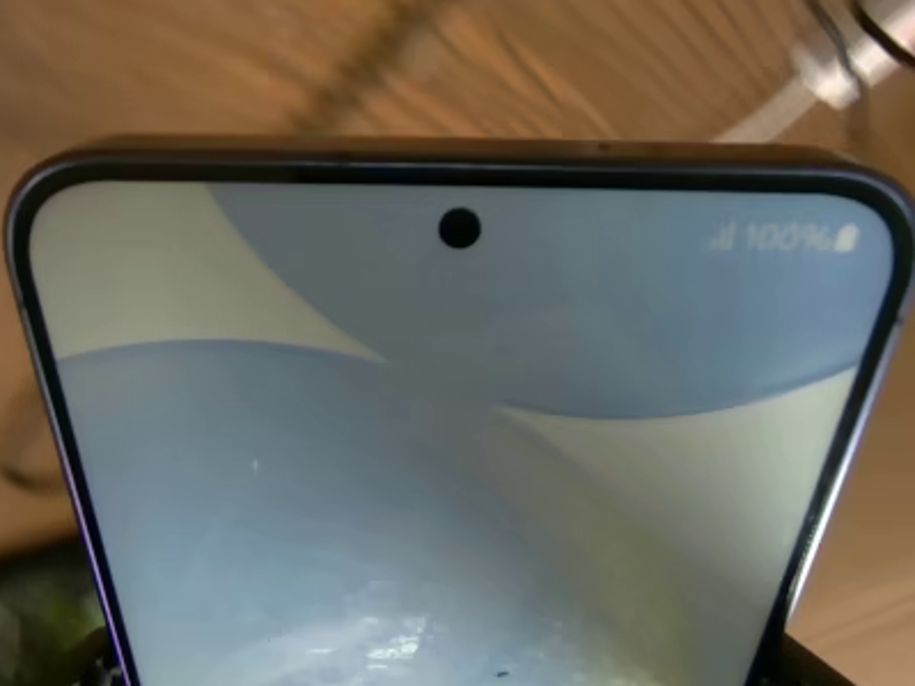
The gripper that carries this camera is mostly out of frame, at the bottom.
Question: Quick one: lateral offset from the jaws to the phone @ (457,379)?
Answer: Approximately 0.2 inches to the right.

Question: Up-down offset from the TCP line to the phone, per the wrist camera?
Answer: Go 1.7 inches up.

